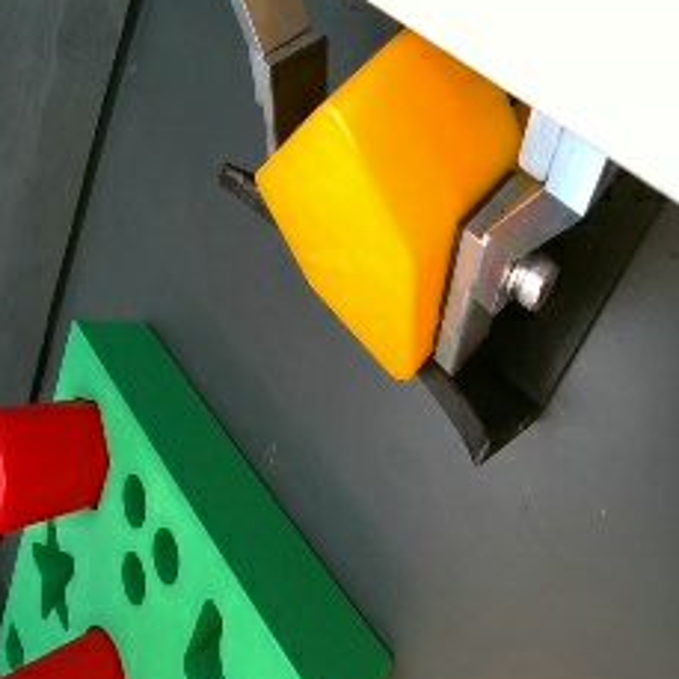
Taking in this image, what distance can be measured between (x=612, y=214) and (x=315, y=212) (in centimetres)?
10.9

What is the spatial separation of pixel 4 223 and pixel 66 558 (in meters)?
0.196

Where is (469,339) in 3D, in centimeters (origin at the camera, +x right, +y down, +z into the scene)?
(3.6, 0.0, 12.7)

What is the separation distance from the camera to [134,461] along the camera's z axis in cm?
24.6

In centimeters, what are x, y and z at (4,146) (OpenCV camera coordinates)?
(-24.4, -10.5, 33.7)

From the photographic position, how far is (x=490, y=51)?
0.250ft

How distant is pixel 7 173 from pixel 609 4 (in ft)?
1.322

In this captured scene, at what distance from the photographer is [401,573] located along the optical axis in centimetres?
21.4

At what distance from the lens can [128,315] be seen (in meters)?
0.334

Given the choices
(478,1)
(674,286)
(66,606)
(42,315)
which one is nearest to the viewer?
(478,1)

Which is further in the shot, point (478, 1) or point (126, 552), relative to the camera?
point (126, 552)

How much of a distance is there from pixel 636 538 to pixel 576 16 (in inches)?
5.89

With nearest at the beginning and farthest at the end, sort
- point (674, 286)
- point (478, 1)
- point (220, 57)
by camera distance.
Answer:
point (478, 1) → point (674, 286) → point (220, 57)

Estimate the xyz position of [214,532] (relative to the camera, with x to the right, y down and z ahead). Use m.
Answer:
(-0.058, 0.068, 0.217)

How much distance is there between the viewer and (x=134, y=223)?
0.329 metres

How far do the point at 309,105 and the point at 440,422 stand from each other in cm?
11.2

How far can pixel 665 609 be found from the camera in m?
0.157

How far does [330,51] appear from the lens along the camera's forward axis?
0.238 meters

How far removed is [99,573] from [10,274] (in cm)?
21.3

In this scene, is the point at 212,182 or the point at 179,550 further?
the point at 212,182

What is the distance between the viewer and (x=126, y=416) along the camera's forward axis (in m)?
0.250

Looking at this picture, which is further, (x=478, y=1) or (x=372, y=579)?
(x=372, y=579)

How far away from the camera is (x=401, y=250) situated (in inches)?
4.02
